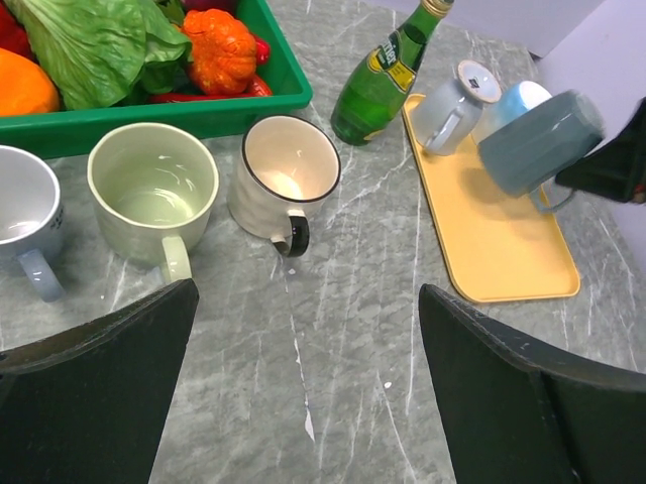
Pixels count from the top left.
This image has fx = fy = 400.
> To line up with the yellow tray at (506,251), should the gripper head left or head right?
Right
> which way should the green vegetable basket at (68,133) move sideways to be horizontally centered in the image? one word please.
Right
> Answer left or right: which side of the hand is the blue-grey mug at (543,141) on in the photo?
Right
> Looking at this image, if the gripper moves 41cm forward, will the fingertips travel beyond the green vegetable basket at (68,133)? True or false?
True
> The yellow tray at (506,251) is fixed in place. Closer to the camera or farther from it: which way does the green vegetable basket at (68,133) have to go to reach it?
Farther
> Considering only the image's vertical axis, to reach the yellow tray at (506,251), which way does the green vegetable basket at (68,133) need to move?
Down
